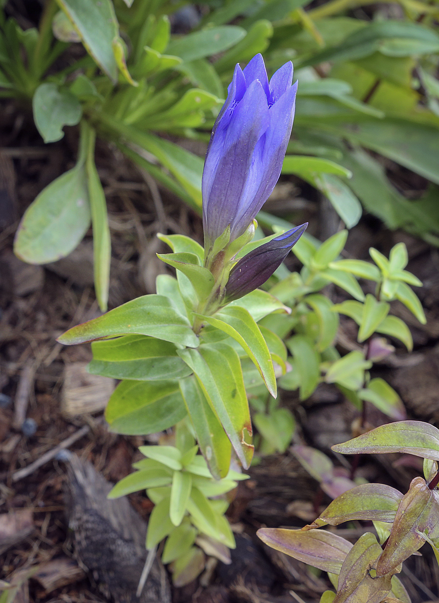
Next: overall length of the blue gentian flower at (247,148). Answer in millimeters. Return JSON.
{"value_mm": 40}

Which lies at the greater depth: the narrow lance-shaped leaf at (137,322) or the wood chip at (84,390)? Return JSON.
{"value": "wood chip"}

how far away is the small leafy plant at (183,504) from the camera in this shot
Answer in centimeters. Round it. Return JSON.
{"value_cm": 17}

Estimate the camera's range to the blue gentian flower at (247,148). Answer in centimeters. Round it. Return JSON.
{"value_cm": 13}

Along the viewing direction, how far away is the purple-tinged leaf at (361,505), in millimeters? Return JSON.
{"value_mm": 136}

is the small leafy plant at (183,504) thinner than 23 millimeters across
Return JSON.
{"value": false}

